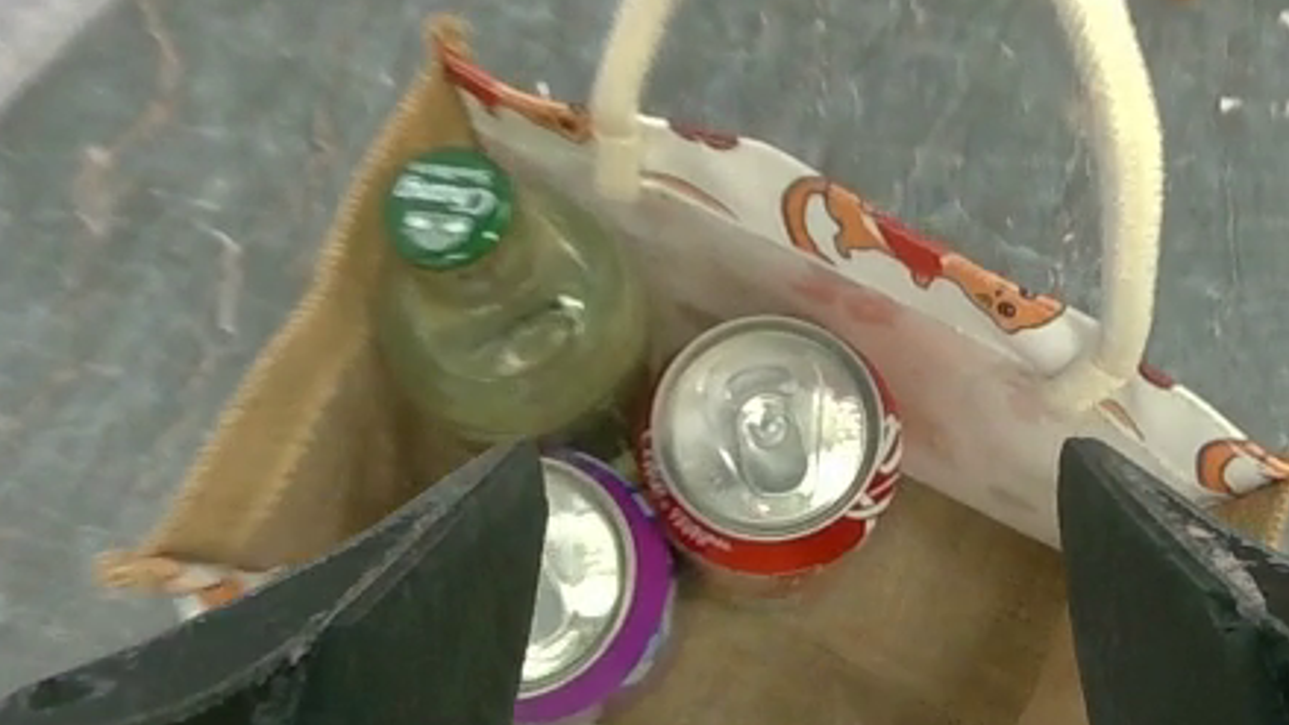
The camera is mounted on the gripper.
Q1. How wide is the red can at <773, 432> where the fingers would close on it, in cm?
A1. 6.0cm

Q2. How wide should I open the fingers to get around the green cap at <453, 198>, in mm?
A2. 25mm

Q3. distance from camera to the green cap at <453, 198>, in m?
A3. 0.225m

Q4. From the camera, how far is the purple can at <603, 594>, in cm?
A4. 25.6cm

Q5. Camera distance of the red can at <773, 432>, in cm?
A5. 26.7cm

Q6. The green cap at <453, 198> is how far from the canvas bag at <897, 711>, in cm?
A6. 21.7cm

